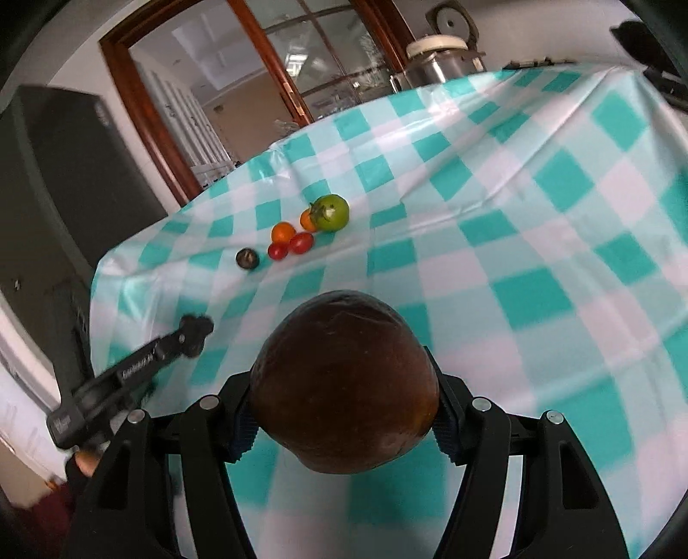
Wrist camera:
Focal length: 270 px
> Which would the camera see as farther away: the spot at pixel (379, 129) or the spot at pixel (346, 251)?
The spot at pixel (379, 129)
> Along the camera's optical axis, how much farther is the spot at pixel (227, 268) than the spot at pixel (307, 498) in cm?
~30.8 centimetres
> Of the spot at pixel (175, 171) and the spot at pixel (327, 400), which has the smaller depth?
The spot at pixel (327, 400)
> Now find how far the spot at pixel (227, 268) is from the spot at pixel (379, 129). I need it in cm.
~36.4 centimetres
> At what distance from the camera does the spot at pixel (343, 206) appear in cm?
~38.7 centimetres
